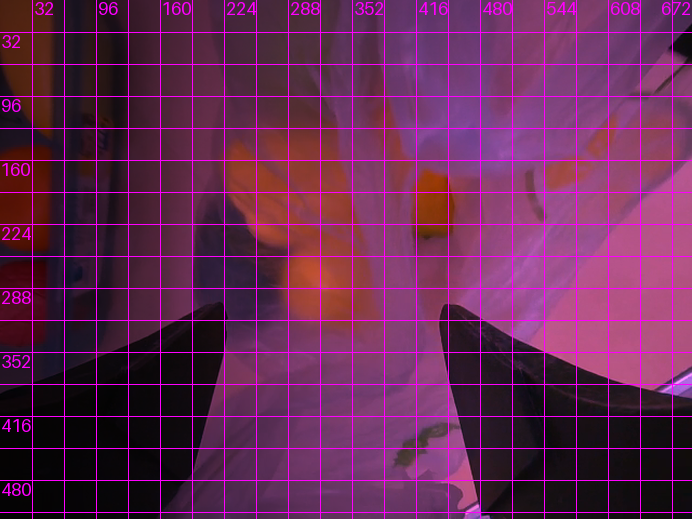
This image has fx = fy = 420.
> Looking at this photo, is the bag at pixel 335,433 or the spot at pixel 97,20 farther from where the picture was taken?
the bag at pixel 335,433
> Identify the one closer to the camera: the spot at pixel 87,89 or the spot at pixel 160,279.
the spot at pixel 87,89
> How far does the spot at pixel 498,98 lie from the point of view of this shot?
approx. 26.7 centimetres
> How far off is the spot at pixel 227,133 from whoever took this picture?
approx. 30.4 centimetres
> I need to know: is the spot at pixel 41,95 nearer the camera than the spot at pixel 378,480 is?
yes
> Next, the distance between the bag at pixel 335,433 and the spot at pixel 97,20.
approx. 32.7 centimetres
